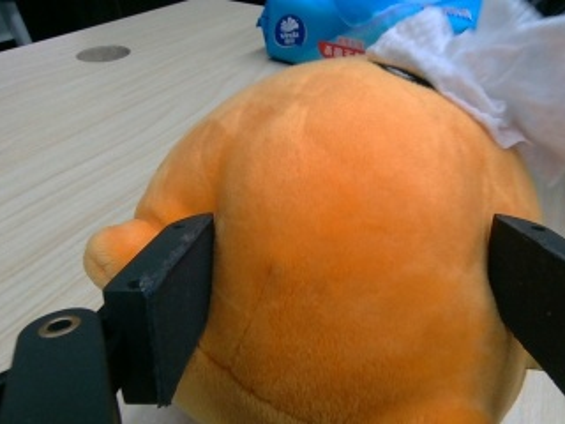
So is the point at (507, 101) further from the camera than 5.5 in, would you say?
no
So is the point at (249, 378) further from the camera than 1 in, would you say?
yes
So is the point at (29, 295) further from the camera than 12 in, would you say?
no
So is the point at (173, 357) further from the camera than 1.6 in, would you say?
yes
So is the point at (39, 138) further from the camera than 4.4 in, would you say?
yes
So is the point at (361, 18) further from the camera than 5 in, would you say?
yes
